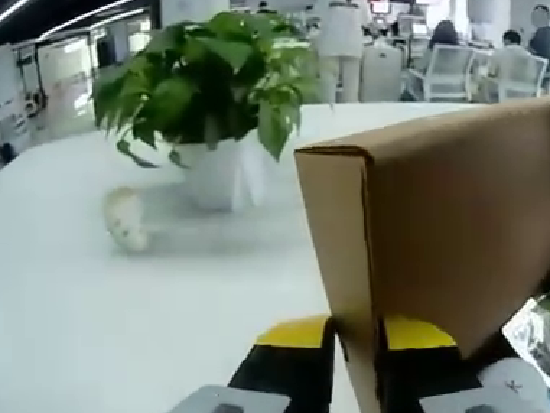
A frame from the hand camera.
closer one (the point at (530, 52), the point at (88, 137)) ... The point at (88, 137)
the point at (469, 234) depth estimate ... 11 cm
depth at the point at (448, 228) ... 11 cm
